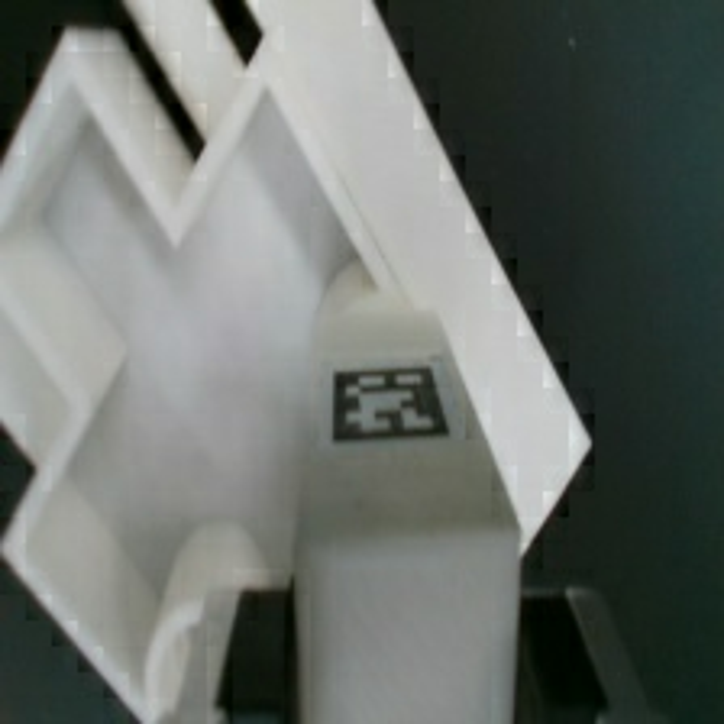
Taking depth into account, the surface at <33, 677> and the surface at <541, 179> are 19 cm apart.
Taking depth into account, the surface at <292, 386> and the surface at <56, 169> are 7 cm apart.
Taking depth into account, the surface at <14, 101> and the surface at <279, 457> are 10 cm apart.
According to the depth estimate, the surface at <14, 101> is 14 cm from the camera.
